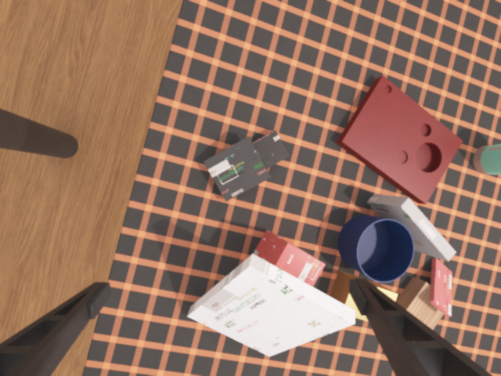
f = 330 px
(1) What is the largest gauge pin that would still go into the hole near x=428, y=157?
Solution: 5 centimeters.
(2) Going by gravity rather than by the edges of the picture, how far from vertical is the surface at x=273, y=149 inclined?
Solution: 90 degrees.
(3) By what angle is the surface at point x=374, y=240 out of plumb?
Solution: 90 degrees.
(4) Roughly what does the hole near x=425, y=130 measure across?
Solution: 2 centimeters.
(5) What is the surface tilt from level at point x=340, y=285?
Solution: 90 degrees.
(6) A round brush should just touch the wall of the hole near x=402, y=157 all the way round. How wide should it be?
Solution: 2 centimeters.
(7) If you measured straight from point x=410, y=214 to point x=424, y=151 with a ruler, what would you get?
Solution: 15 centimeters.
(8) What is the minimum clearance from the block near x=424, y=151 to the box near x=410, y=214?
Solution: 3 centimeters.
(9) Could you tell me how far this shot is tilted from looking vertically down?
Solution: 12 degrees.
